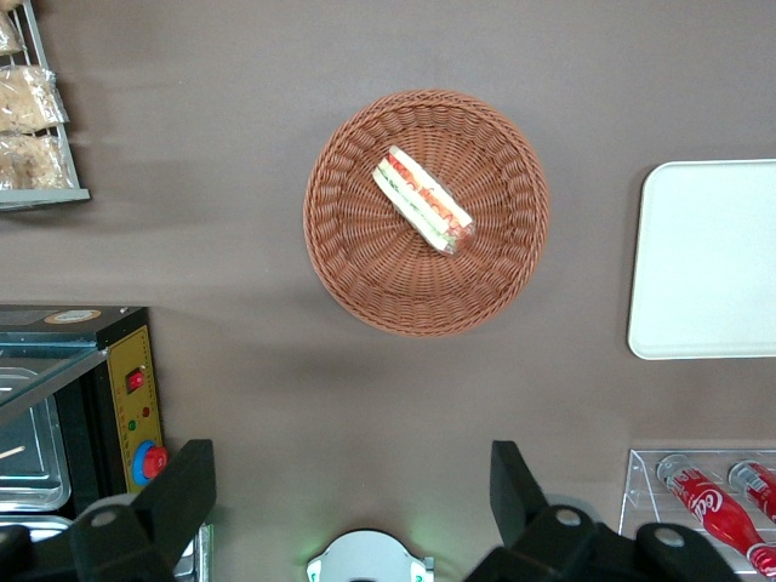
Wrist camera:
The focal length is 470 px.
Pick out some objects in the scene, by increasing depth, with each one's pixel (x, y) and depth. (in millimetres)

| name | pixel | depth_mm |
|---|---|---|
| packaged bread | [29, 98] | 551 |
| black and yellow oven | [81, 423] | 551 |
| gray metal rack | [16, 201] | 556 |
| packaged bread | [26, 161] | 573 |
| red soda bottle | [719, 514] | 577 |
| metal tray | [34, 477] | 606 |
| round wicker basket | [372, 262] | 623 |
| white rectangular tray | [705, 278] | 628 |
| clear plastic bin | [645, 498] | 709 |

